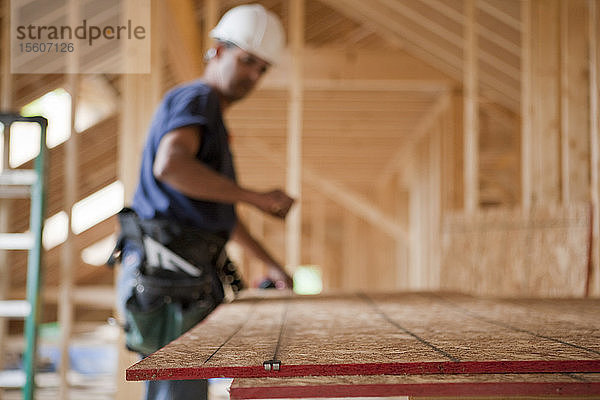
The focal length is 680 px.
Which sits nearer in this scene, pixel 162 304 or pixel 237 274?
pixel 162 304

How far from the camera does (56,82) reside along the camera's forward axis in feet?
20.5

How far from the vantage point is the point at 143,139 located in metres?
3.77

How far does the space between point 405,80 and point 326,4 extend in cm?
131

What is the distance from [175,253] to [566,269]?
6.21ft

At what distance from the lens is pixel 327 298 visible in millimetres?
2664

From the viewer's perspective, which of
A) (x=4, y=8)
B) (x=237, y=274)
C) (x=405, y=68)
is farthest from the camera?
(x=405, y=68)

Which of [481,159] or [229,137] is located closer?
[229,137]

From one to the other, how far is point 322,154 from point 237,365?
8.53 meters

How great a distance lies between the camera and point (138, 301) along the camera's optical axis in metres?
2.21

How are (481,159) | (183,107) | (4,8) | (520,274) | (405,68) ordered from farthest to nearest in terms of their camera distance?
(481,159)
(405,68)
(4,8)
(520,274)
(183,107)

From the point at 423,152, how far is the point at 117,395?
18.9ft

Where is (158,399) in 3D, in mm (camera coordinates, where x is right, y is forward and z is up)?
(-430, 2053, -606)

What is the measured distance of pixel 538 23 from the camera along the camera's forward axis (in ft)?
12.5

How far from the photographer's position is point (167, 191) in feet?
7.54

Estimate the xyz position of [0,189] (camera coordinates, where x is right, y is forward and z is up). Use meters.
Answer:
(-1.16, 2.61, 0.04)

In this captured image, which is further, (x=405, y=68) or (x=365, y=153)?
(x=365, y=153)

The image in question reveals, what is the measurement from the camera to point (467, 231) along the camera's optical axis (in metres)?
3.87

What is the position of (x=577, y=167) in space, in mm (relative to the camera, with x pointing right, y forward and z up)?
(1419, 3455, 166)

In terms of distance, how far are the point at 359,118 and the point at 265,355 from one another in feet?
23.5

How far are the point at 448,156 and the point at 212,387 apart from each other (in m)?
3.36

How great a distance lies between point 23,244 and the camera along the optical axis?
253 centimetres

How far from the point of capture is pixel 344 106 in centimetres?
780
